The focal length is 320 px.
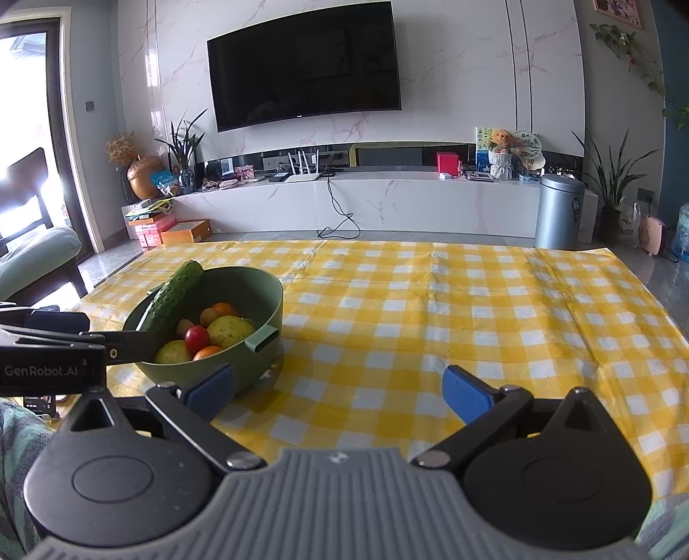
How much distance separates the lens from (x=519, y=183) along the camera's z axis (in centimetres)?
152.9

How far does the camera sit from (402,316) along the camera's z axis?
0.419 meters

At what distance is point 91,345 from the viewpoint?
0.112m

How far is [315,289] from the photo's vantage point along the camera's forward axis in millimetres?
502

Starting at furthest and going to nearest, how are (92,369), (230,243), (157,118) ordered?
(157,118) > (230,243) > (92,369)

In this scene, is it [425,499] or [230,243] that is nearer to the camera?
[425,499]

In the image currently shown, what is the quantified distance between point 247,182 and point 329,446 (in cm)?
201.8

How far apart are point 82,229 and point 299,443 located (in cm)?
290.0

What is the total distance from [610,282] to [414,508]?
60.9 cm

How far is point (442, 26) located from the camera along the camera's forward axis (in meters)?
1.325

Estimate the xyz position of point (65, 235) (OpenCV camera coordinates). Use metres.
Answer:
(-0.847, -0.169, 0.717)

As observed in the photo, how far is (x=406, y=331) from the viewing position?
1.285 ft

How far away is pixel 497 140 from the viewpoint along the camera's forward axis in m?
1.545

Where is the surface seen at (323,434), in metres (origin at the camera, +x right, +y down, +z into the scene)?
(-0.015, 0.131, 0.273)

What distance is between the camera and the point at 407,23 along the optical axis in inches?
53.73

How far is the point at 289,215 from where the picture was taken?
1897 mm

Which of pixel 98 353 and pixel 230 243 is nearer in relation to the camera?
pixel 98 353

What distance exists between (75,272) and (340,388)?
0.952 metres

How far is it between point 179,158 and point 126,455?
2431 mm

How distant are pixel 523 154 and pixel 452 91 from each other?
55.0 cm

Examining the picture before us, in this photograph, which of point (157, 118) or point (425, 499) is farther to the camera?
point (157, 118)

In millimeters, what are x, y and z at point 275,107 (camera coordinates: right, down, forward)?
(-394, -1116, 1730)

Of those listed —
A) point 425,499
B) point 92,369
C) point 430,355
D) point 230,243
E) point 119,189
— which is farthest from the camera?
point 119,189
